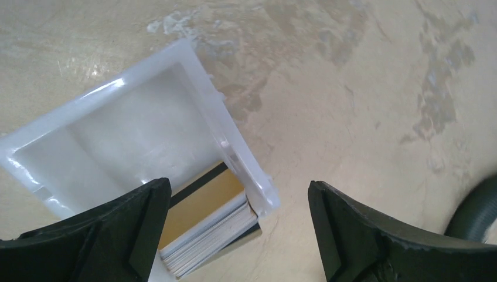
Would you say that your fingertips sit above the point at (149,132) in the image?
no
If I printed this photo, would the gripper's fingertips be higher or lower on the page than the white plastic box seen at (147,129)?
lower
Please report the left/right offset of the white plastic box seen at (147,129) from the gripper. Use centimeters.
left by 8.8
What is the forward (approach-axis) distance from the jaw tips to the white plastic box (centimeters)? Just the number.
8.2
